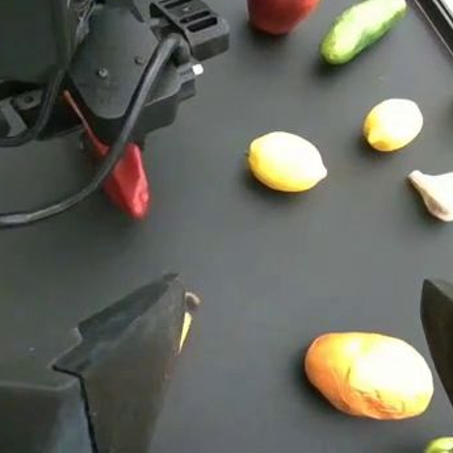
<question>Say left or right: where is the garlic relative to the gripper in the picture?</question>
<answer>right</answer>
<question>Relative to the apple, tell me if the garlic is right or left in the image.</question>
<answer>right</answer>
<question>Which direction in the image, down or up, should the apple be moved toward the garlic?</question>
<answer>down</answer>
<question>Say the robot moves its gripper 0.79 m forward in the direction it's pointing. Would the fingertips end up short of where they'd be level with the apple?</question>
<answer>no</answer>
